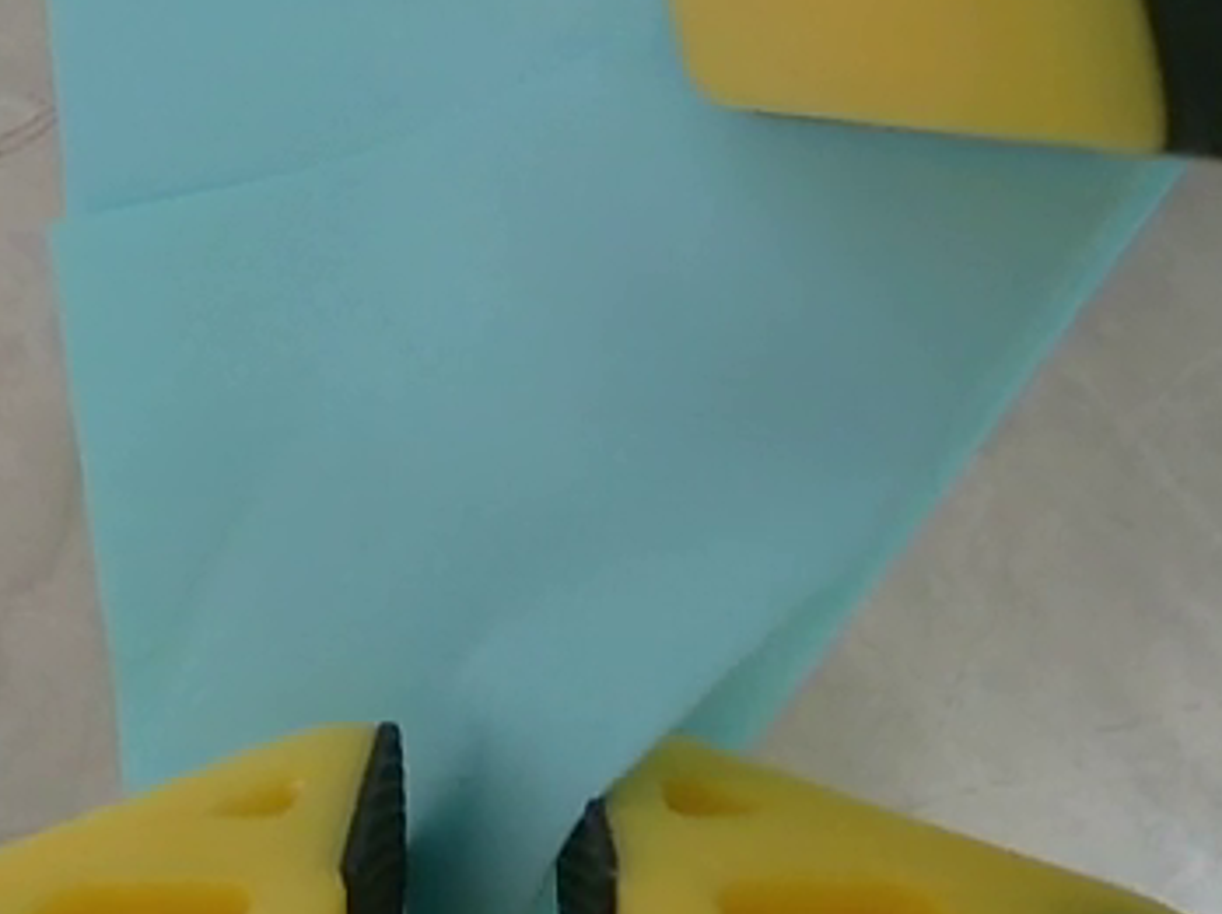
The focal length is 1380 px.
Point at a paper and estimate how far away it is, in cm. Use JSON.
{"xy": [523, 386], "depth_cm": 10.6}
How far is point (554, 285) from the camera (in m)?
0.11
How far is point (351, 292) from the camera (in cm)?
10.8
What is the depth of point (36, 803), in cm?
10.6
